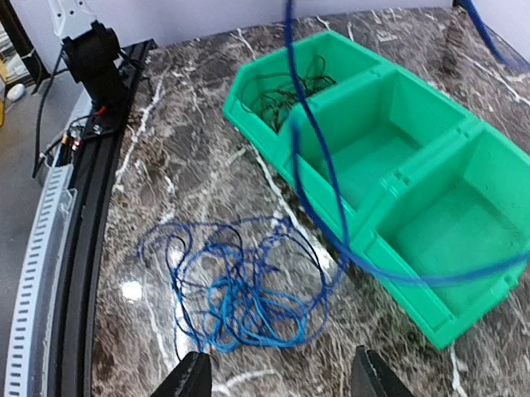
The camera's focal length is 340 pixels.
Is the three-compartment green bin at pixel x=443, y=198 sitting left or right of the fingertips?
Right.
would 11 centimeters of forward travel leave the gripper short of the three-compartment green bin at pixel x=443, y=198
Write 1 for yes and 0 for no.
1
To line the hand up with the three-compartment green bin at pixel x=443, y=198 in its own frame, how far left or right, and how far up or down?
17.2 centimeters to the right / 6.2 centimeters down.
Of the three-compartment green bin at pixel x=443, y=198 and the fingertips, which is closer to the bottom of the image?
The fingertips.
